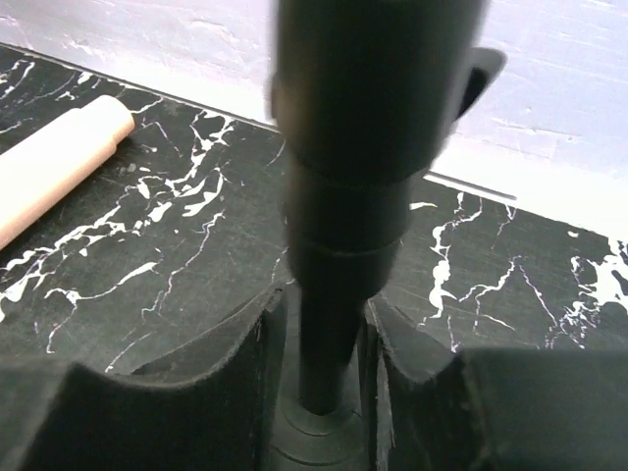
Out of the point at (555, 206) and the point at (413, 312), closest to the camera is the point at (413, 312).
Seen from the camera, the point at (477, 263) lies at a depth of 22.5 cm.
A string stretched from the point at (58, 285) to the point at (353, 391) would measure 15.3 cm.
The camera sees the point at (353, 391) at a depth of 16.3 cm.
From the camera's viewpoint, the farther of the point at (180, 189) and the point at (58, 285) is the point at (180, 189).
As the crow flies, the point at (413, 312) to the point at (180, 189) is 14.9 cm.
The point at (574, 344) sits 19.8 cm from the camera.
